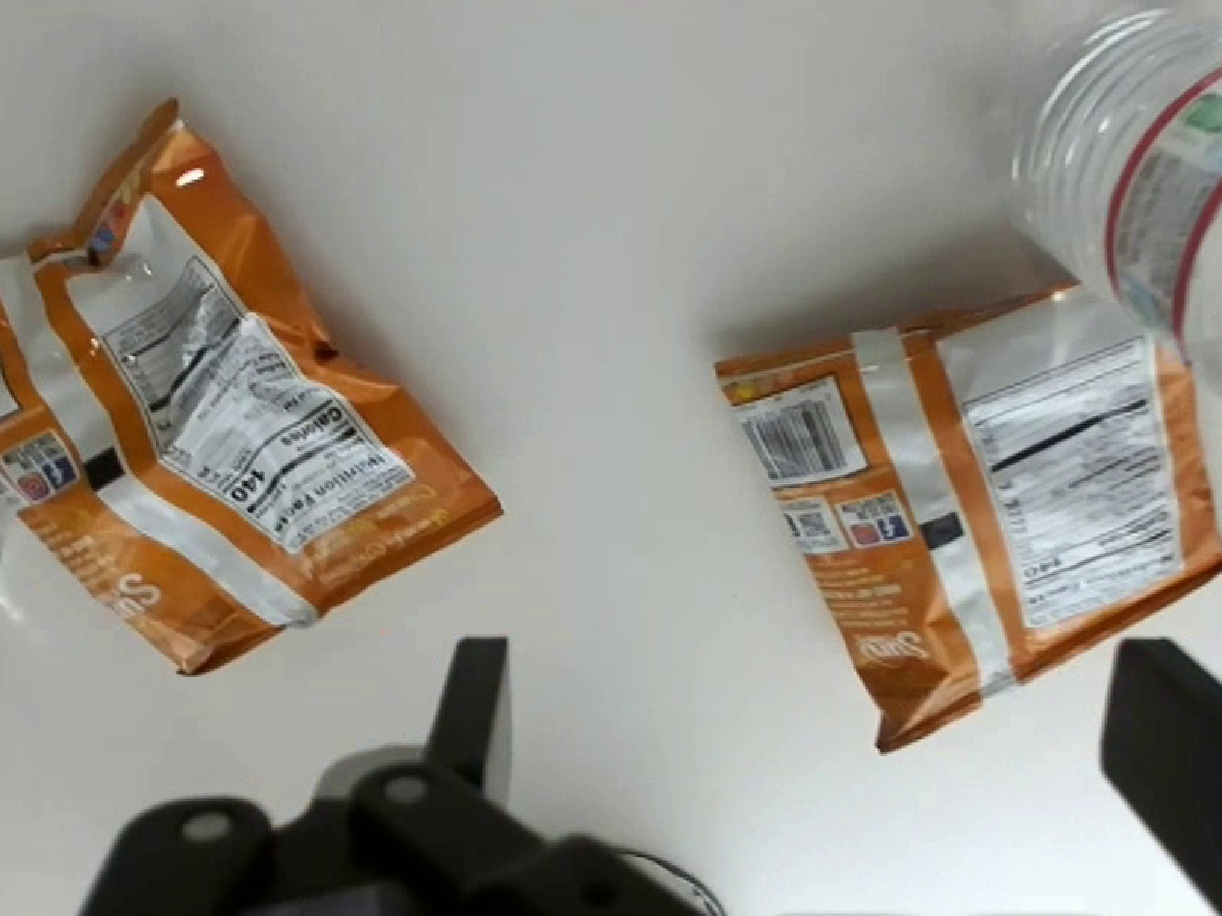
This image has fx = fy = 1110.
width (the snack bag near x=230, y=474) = 14.5 centimeters
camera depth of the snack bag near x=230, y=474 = 34.4 centimeters
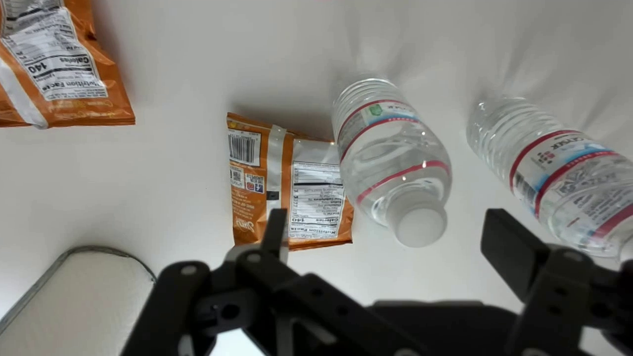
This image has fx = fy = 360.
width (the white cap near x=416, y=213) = 2.7 centimeters
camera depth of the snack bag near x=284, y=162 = 33.5 centimeters
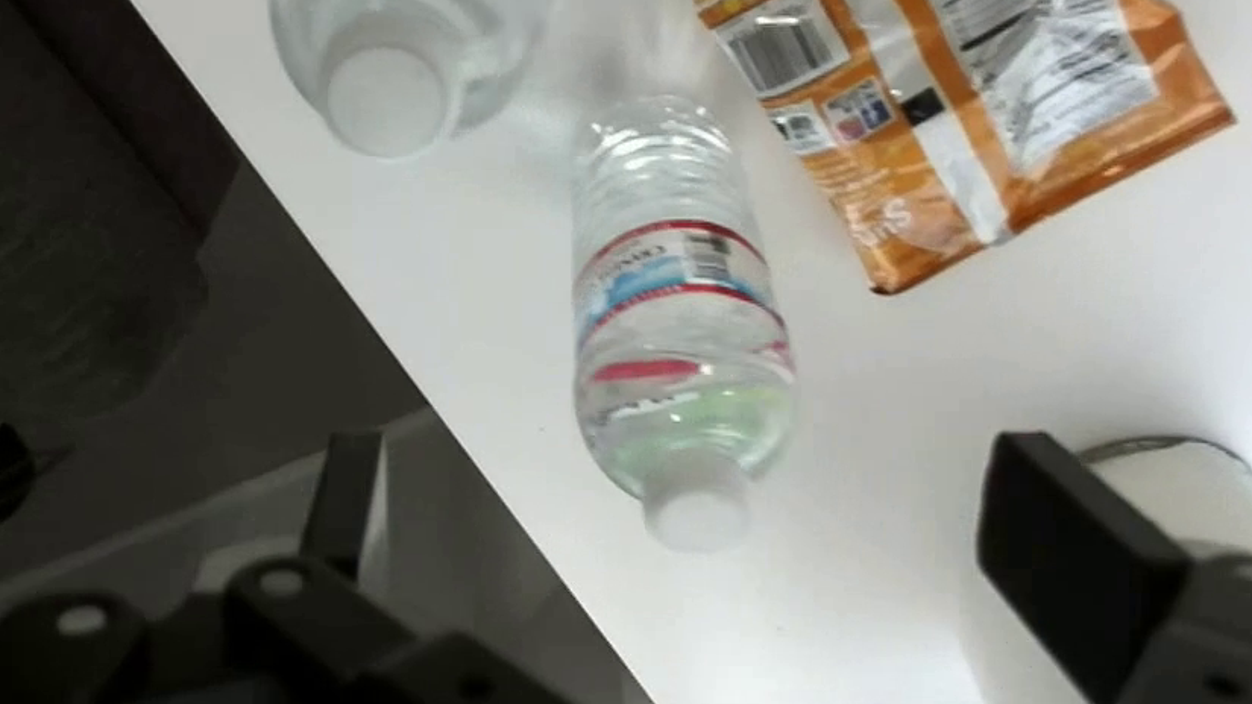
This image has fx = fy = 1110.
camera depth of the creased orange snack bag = 37.3 centimeters
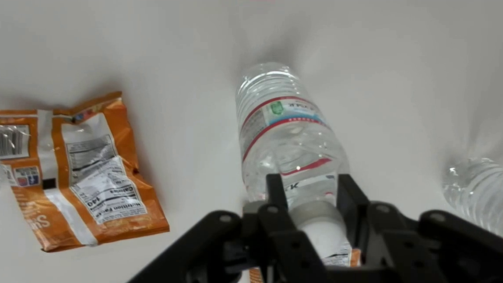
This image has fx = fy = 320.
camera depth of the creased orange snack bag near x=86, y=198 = 31.3 centimeters
